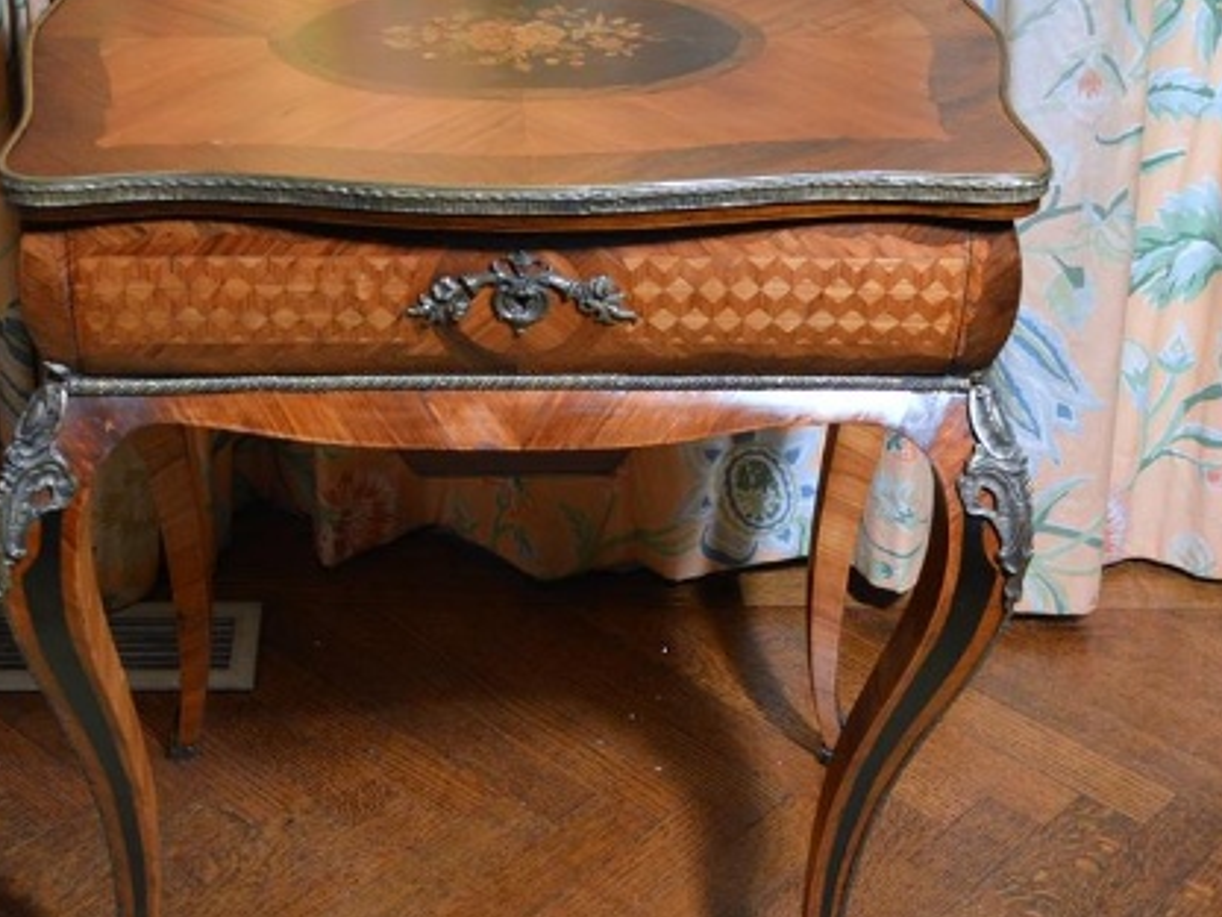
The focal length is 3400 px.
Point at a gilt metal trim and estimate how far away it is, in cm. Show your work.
Pixel: (527, 204)
Endpoints: (7, 195), (1047, 186)
Span in the image = √((1047 − 7)² + (195 − 186)²) = 1040 px
Physical span ≈ 60.1 cm
Distance from the camera = focal length × physical span / span in the image = 3400 × 60.1 / 1040 = 196.5 cm
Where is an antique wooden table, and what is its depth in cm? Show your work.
Pixel: (509, 274)
Endpoints: (24, 292), (1011, 257)
Span in the image = √((1011 − 24)² + (292 − 257)²) = 988 px
Physical span ≈ 59.0 cm
Distance from the camera = focal length × physical span / span in the image = 3400 × 59.0 / 988 = 203.0 cm
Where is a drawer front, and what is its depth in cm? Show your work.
Pixel: (524, 301)
Endpoints: (30, 301), (1017, 301)
Span in the image = 1017 − 30 = 987 px
Physical span ≈ 58.0 cm
Distance from the camera = focal length × physical span / span in the image = 3400 × 58.0 / 987 = 199.8 cm
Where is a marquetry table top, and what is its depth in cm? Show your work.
Pixel: (521, 72)
Endpoints: (36, 72), (997, 80)
Span in the image = √((997 − 36)² + (80 − 72)²) = 961 px
Physical span ≈ 59.5 cm
Distance from the camera = focal length × physical span / span in the image = 3400 × 59.5 / 961 = 210.5 cm
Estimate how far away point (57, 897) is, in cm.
246.4
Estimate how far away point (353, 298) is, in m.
1.997
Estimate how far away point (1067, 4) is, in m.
2.563
